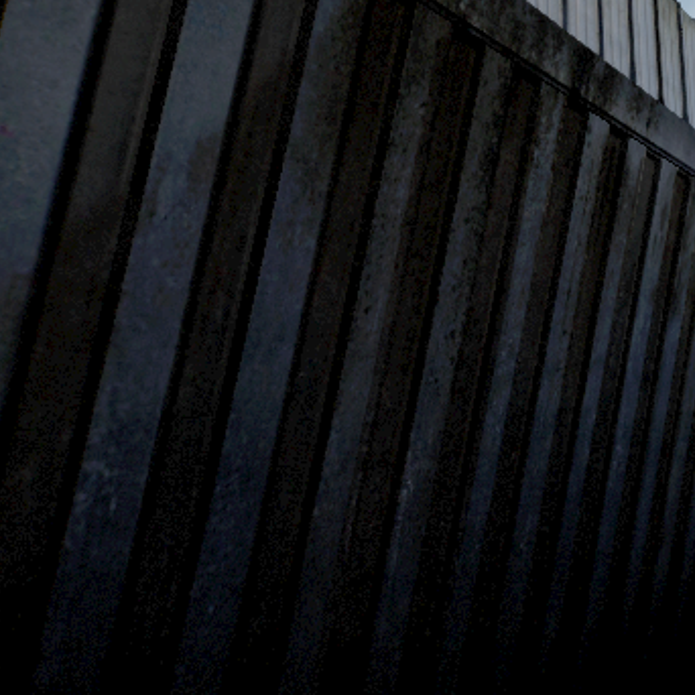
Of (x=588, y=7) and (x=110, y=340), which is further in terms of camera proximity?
(x=588, y=7)

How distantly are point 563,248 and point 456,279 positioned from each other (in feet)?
1.85

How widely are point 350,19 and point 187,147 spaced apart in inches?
21.4

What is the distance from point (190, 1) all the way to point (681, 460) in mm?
2952

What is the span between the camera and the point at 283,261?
1.55 m

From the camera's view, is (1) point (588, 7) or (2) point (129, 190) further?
(1) point (588, 7)

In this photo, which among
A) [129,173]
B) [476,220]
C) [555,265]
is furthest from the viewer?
[555,265]

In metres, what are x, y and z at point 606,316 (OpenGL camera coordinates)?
(1.03, 0.13, -2.48)

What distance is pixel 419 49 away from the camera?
167 centimetres

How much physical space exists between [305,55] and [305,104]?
11cm

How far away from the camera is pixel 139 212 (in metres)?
1.33

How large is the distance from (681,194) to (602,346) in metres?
0.89

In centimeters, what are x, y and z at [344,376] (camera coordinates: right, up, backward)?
(0, -7, -174)

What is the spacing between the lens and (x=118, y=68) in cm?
126

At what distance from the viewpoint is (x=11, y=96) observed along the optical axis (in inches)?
45.4

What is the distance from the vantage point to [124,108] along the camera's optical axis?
1286 mm

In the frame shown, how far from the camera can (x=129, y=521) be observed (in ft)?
4.82

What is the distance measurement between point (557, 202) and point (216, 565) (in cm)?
155

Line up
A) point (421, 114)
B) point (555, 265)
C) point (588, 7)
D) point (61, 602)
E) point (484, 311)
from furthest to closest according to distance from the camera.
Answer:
point (588, 7), point (555, 265), point (484, 311), point (421, 114), point (61, 602)

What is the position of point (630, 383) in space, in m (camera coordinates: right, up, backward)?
(1.20, -0.14, -2.69)

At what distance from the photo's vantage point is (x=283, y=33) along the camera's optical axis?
4.74 ft

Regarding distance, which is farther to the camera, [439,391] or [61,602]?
[439,391]

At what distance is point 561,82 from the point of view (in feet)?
6.68
